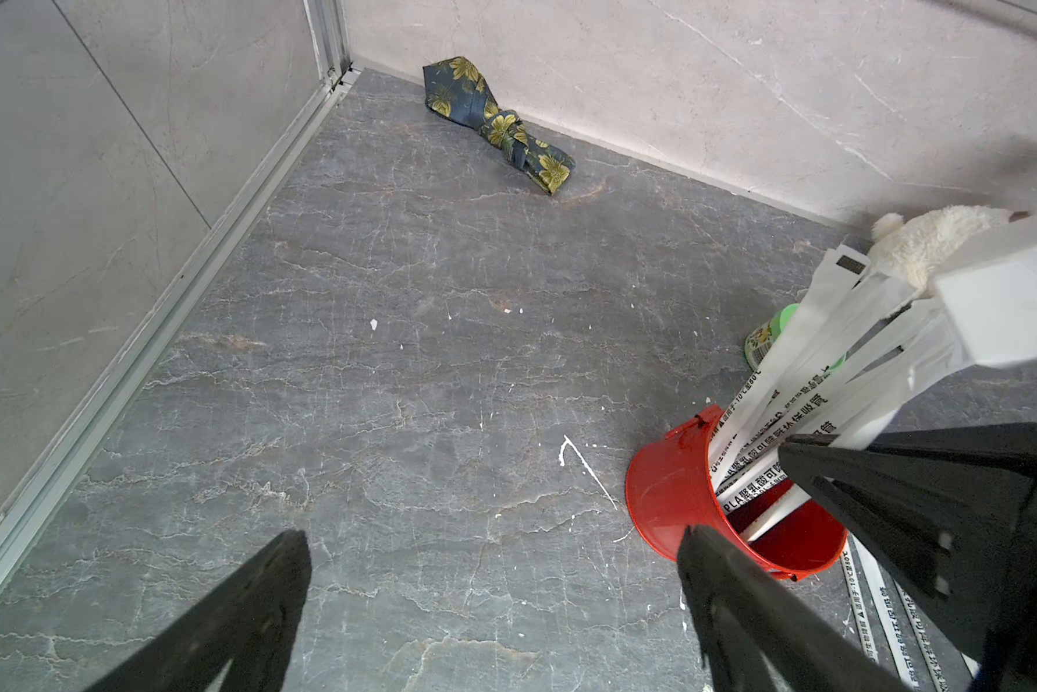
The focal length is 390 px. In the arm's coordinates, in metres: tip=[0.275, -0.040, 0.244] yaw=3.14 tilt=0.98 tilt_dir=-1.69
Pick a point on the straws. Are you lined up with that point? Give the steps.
Straws: at (796, 419)
Going straight down, the gripper lands at: (446, 560)
Offset right in the image ≈ 0.177 m
Offset up in the image ≈ 0.061 m
Image right, in the arm's axes = (cos(yaw), sin(yaw)) = (cos(3.14), sin(3.14)) = (-1.000, 0.002)
Image up, in the arm's axes = (-sin(yaw), cos(yaw)) = (-0.002, -1.000)
Move = offset right × image right + offset up × image up = 0.177 × (-1.000, 0.002) + 0.061 × (-0.002, -1.000) = (-0.177, -0.061) m
Target = tip + move = (0.275, -0.040) + (-0.177, -0.061) = (0.098, -0.101) m
Length of the move = √((-0.177)² + (-0.061)²) = 0.187 m
Lined up (within 0.02 m)? 0.187 ≥ 0.02, so no
